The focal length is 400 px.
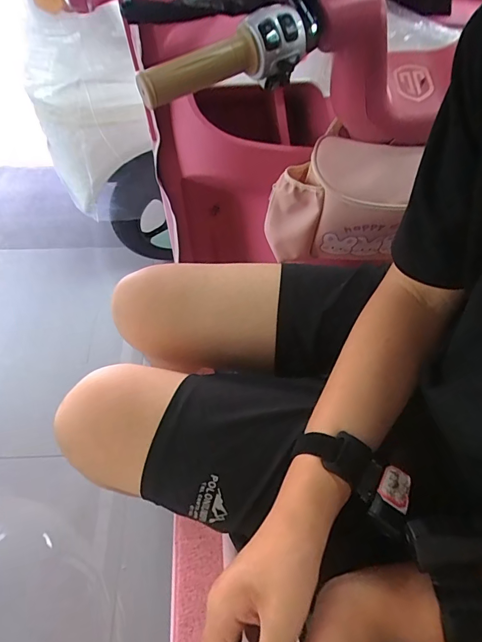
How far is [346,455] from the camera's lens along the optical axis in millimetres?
338

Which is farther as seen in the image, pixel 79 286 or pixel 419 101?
pixel 79 286

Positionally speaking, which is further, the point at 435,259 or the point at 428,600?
the point at 435,259

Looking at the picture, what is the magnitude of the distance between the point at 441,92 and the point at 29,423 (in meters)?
1.320

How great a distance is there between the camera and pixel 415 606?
0.307 metres

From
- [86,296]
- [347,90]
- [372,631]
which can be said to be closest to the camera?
[372,631]

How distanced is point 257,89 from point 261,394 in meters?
0.585

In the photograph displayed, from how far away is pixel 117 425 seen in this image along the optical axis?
390 millimetres

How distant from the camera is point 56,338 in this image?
1.352 meters

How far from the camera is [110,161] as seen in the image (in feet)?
3.649

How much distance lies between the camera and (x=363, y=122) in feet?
1.853

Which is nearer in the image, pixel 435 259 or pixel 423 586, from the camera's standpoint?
pixel 423 586

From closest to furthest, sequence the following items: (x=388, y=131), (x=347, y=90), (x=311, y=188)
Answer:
(x=347, y=90)
(x=388, y=131)
(x=311, y=188)

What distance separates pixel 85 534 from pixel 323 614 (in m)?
1.754

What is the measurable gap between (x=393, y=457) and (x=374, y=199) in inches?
15.77

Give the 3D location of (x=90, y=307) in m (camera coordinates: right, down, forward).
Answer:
(-0.527, -0.046, 1.413)

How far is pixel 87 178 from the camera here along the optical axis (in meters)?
1.125

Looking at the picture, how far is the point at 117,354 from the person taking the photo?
1.441 metres

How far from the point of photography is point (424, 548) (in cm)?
31.1

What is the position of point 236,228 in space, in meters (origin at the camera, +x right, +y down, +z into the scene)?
(-0.011, -0.220, 0.952)

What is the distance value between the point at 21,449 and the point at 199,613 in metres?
0.754

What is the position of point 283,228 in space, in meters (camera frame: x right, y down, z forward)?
(0.075, -0.163, 0.705)

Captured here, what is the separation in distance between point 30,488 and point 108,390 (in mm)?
1519
